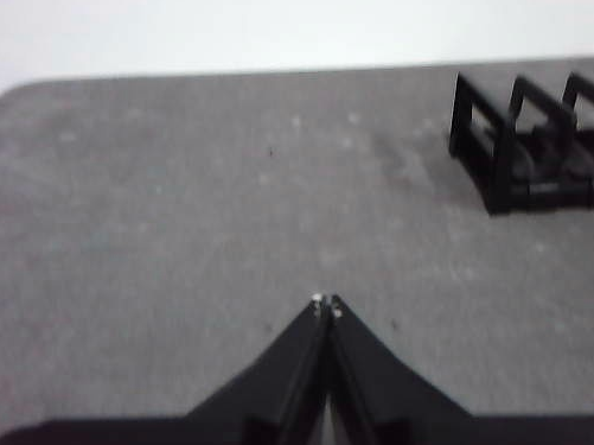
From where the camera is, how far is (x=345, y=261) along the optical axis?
36.7cm

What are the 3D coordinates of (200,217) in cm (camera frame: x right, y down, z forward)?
(-7.4, -0.4, 42.3)

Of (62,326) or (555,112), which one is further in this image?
(555,112)

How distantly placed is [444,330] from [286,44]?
1.802 feet

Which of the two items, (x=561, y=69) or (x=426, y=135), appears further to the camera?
(x=561, y=69)

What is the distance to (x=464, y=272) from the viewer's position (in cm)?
35.3

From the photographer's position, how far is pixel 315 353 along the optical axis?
106 mm

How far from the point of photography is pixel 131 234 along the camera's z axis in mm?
406

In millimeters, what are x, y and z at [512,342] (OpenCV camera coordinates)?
(121, 67, 298)

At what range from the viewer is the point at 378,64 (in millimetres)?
768

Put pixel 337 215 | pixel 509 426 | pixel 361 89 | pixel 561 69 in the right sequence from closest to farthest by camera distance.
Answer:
pixel 509 426, pixel 337 215, pixel 361 89, pixel 561 69

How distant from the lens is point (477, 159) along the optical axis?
444 mm

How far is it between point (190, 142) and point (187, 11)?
27.3 cm

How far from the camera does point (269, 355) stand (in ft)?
0.330

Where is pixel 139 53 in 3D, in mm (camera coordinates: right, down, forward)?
(-216, -232, 748)

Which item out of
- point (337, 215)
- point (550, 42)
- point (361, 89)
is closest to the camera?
point (337, 215)

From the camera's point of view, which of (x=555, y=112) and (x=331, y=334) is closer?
(x=331, y=334)

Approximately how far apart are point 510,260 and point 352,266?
0.107 metres

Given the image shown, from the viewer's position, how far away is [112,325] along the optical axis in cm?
32.5

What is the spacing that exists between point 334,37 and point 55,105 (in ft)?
1.223

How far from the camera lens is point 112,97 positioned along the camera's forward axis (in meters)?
0.675

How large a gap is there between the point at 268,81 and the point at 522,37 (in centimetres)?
37.8

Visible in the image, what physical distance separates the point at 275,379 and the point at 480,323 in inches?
9.84
